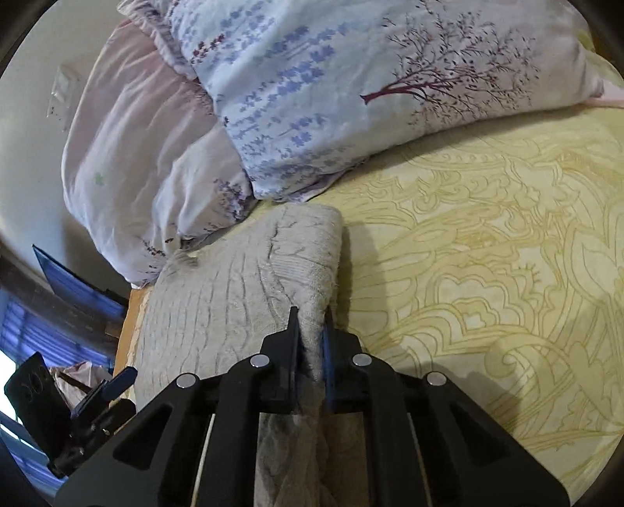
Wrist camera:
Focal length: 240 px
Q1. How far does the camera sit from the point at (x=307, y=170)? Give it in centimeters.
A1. Roughly 19.3 centimeters from the viewpoint.

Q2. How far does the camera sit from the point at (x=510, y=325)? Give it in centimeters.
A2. Roughly 7.9 centimeters from the viewpoint.

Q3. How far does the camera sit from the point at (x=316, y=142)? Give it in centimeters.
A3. Roughly 16.7 centimeters from the viewpoint.

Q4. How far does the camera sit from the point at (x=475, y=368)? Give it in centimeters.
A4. Roughly 8.1 centimeters from the viewpoint.

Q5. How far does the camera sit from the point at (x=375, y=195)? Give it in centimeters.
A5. Roughly 17.1 centimeters from the viewpoint.

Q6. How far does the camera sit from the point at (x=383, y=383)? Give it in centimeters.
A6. Roughly 6.7 centimeters from the viewpoint.

